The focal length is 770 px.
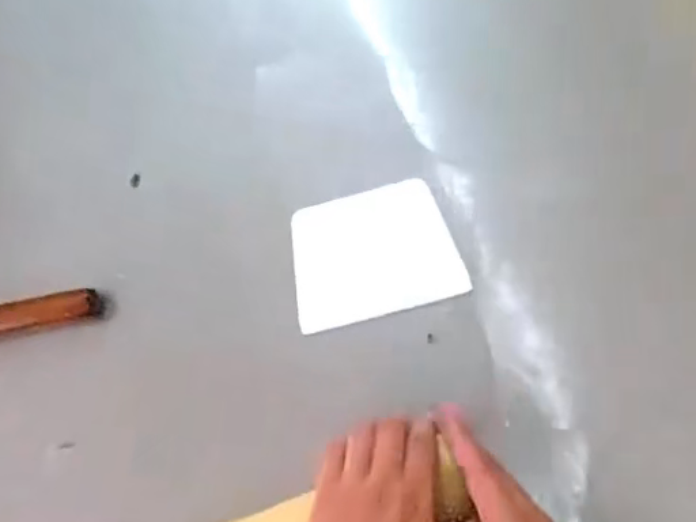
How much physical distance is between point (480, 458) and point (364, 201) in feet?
0.707

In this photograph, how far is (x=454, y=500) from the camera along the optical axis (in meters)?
0.524

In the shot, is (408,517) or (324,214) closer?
(408,517)

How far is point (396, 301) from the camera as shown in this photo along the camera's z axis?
0.596 metres

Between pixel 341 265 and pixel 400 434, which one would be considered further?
pixel 341 265

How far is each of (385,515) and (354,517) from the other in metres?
0.020

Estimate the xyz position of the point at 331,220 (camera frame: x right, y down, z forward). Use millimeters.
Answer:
(-13, -32, 607)

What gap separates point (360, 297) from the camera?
60.1 centimetres

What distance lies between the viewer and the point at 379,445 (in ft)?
1.714

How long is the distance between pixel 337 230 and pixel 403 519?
22.5 centimetres

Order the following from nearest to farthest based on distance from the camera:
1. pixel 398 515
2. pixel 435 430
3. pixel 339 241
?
pixel 398 515 < pixel 435 430 < pixel 339 241

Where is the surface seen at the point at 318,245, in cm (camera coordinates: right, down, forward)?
(-2.3, -1.2, 60.9)

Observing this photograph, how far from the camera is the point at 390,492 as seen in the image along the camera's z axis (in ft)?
1.654

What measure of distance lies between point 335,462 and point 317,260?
160 mm

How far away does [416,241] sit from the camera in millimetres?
596

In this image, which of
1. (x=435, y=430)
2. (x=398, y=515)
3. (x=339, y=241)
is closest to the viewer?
(x=398, y=515)

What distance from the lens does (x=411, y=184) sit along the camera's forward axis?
0.602 meters

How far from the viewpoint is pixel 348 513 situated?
50.0 centimetres

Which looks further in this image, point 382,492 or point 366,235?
point 366,235

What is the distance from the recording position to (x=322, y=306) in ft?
1.980

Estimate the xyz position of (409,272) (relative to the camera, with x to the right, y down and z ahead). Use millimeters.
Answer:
(48, 9, 595)

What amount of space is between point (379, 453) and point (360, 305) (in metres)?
0.125

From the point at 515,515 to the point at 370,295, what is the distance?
0.198 metres
